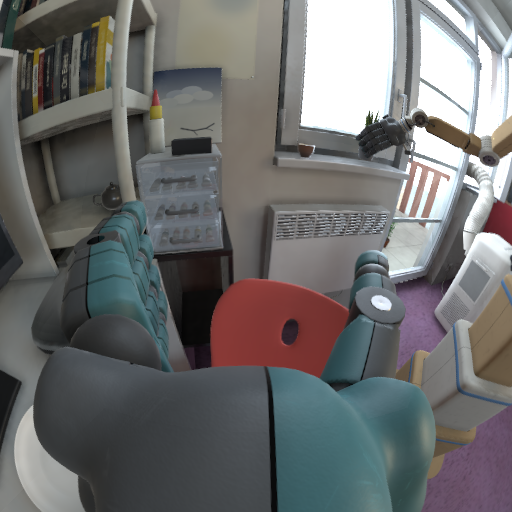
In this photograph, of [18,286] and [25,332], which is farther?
[18,286]

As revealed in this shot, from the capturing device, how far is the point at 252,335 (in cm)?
44.0

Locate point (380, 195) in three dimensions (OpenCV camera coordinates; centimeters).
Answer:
(61.9, -30.1, 97.0)

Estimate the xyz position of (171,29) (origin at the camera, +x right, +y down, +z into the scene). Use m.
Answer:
(-0.274, -0.734, 0.421)

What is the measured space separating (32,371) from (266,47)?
1.05m

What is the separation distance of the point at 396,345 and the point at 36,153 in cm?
104.7

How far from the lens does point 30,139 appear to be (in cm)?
32.5

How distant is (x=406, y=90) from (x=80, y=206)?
155.4 cm

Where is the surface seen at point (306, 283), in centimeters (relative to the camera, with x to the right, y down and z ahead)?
(24.1, 13.1, 104.7)

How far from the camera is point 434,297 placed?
5.019ft

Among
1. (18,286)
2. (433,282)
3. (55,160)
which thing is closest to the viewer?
(18,286)

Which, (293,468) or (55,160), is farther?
(55,160)

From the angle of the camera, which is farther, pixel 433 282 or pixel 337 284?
pixel 433 282

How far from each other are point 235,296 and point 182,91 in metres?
0.63

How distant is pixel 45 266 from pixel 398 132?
4.032ft

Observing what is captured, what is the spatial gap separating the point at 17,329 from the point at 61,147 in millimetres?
648

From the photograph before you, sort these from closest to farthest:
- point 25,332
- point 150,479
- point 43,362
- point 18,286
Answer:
1. point 150,479
2. point 43,362
3. point 25,332
4. point 18,286

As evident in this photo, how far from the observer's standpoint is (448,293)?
119.8cm

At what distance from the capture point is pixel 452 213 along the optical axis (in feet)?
4.30

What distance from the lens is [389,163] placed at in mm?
1029

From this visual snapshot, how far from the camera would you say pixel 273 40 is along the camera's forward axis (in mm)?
513

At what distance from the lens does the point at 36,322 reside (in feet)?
0.84

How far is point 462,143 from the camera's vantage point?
516 mm
